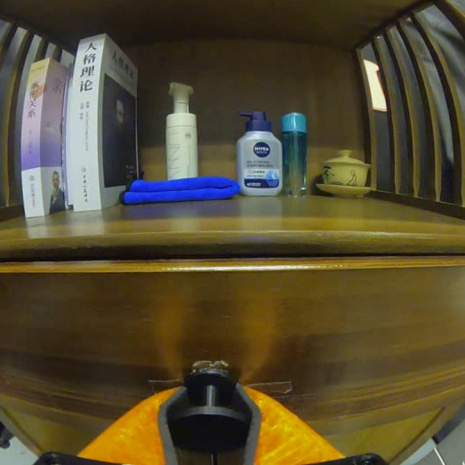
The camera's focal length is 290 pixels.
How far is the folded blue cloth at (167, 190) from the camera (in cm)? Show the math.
Real size ≈ 13.3 cm
Edges: (123, 193), (238, 187)
Size in pixels = √((238 - 123)² + (193 - 187)²) = 115 px
Distance = focal length · real size / size in pixels = 290 · 13.3 / 115 = 33.5 cm
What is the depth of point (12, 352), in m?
0.150
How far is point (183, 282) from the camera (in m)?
0.130
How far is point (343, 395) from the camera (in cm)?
15.8
